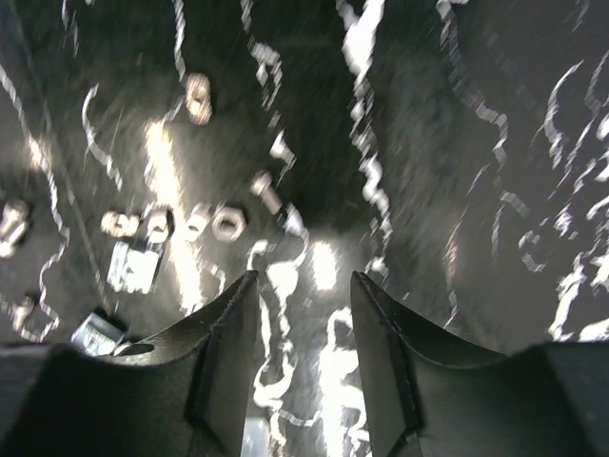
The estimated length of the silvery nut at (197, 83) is 1.9 centimetres.
